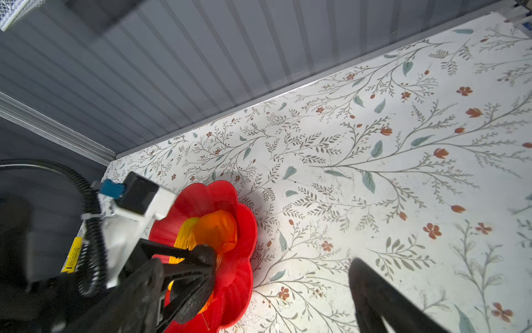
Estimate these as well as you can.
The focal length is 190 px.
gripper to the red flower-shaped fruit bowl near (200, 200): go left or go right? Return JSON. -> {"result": "left"}
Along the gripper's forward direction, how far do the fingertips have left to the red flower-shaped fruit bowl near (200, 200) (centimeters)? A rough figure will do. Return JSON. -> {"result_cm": 25}
